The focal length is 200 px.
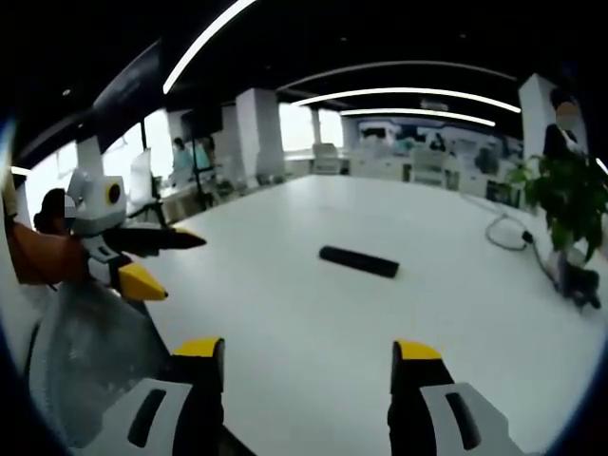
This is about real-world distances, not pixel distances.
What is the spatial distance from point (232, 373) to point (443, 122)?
504.6cm

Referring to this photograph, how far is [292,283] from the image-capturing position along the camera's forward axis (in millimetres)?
325

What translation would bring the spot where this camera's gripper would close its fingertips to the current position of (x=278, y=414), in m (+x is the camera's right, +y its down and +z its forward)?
(-0.037, 0.108, 0.011)

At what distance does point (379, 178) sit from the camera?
257.0 cm

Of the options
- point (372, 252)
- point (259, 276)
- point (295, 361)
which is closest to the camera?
point (295, 361)

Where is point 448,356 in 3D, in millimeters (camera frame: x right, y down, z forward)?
(167, 133, 163)

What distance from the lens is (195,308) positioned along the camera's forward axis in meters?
0.278

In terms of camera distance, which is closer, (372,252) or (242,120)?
(372,252)

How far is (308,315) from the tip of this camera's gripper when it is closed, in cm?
13.8

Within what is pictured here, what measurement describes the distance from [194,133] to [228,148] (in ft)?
7.592

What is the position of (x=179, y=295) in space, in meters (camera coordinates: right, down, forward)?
(-0.230, 0.096, 0.305)

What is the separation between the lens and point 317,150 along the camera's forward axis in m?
3.005

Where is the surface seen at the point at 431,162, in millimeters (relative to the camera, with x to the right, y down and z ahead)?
(1616, -1027, 2068)

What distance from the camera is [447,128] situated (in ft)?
9.947

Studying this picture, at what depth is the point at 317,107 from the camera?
439.5 centimetres

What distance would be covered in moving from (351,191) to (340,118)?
4.786 meters

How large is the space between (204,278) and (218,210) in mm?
504

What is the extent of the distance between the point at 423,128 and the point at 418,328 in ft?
15.786

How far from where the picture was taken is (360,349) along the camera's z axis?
20.3 centimetres

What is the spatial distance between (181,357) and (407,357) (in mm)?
113

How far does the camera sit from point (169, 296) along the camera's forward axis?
0.303 meters

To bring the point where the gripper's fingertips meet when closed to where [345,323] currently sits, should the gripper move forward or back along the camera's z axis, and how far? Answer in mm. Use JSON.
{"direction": "forward", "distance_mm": 114}

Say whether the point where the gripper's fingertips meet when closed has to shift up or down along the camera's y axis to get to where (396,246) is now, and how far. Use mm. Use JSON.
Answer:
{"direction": "up", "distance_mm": 48}

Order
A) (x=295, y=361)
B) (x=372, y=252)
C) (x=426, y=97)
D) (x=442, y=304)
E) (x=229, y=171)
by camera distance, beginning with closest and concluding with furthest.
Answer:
(x=295, y=361) < (x=442, y=304) < (x=372, y=252) < (x=229, y=171) < (x=426, y=97)

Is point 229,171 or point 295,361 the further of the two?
point 229,171

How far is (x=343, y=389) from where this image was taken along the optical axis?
0.526 feet

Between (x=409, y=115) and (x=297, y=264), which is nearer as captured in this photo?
(x=297, y=264)
